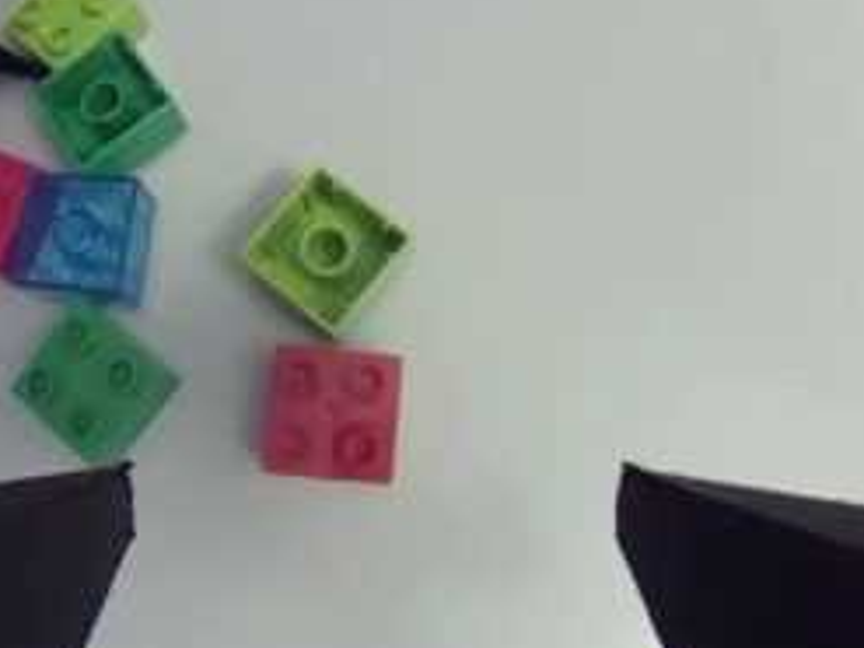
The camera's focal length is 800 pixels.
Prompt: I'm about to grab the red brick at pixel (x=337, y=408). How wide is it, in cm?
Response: 3

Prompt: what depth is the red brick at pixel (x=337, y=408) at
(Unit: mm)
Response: 189

